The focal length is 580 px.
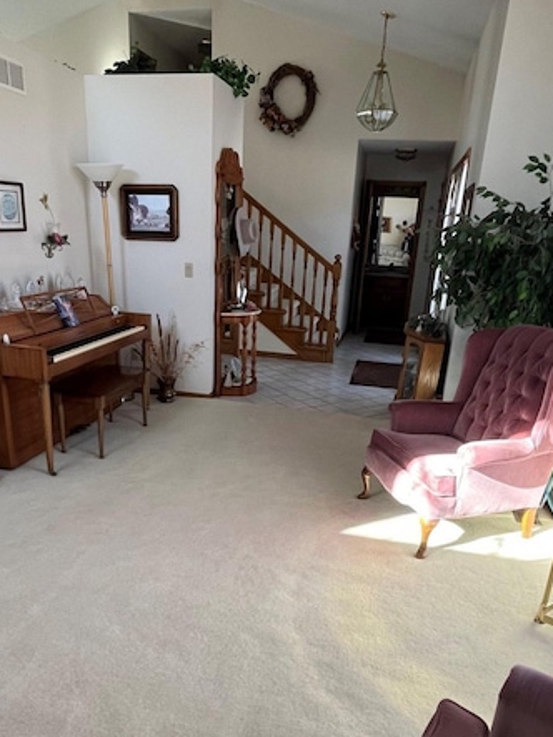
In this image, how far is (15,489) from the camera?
3351 millimetres

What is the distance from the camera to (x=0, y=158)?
400 cm

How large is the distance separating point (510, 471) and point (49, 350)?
2.73 meters

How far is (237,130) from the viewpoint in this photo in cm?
570

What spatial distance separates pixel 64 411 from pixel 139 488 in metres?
0.92

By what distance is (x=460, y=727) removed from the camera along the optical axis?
1258 millimetres

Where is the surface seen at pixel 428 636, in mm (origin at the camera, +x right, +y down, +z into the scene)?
(604, 1079, 2209)

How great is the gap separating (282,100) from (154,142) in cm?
288

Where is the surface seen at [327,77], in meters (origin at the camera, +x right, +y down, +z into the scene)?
(0.55, -3.21, 7.12)

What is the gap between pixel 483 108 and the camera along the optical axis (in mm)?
4309

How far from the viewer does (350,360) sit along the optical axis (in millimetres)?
7155

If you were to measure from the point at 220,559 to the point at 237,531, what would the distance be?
292 millimetres

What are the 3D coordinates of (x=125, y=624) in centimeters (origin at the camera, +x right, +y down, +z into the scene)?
(-61, 104, 220)

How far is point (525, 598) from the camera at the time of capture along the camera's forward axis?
2504mm

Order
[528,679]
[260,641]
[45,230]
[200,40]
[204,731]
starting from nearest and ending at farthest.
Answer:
1. [528,679]
2. [204,731]
3. [260,641]
4. [45,230]
5. [200,40]

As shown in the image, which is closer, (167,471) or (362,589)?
(362,589)

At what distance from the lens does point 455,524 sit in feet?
10.5

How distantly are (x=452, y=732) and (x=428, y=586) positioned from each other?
135 cm

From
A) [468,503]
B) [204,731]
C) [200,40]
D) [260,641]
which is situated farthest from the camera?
[200,40]

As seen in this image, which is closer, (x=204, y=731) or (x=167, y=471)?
(x=204, y=731)

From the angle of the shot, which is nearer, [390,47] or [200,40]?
[390,47]

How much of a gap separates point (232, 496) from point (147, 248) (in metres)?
2.63

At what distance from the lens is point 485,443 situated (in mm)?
2768
